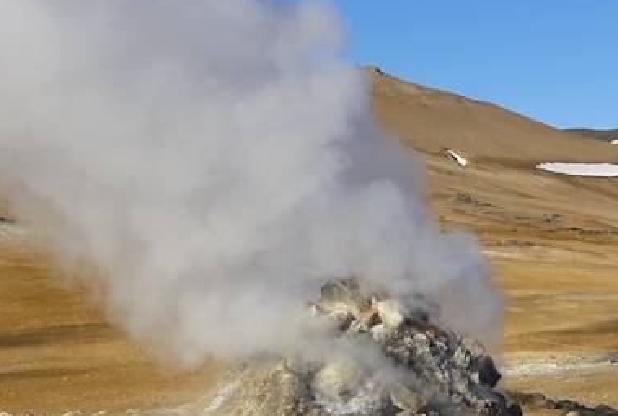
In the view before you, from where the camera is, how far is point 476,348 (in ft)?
34.5

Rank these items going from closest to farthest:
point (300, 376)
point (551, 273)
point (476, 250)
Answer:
1. point (300, 376)
2. point (476, 250)
3. point (551, 273)

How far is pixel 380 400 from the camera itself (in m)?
9.42

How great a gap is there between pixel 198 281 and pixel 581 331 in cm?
1954

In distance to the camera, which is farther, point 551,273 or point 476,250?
point 551,273

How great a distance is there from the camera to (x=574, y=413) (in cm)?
1592

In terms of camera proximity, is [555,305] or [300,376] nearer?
[300,376]

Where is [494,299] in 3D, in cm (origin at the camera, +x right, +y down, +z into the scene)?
(188, 92, 1156)

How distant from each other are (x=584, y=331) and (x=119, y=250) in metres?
19.6

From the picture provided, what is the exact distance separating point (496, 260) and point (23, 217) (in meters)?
41.0

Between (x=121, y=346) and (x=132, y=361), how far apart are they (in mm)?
2295

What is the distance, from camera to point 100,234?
10288mm

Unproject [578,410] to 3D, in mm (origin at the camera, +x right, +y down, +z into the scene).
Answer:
(3817, 2869, 16211)

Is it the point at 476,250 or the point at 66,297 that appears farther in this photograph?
the point at 66,297

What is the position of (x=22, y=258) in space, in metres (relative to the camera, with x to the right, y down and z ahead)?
(-10.46, 1.85, 42.24)

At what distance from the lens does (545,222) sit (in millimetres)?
76448

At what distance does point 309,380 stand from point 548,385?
11.3 m

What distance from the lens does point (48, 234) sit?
1135 cm

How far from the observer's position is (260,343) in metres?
9.87

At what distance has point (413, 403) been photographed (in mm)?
9496

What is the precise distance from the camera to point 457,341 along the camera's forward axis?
10.4 m

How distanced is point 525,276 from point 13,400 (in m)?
28.6

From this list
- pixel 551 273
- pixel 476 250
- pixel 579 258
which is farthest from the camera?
pixel 579 258
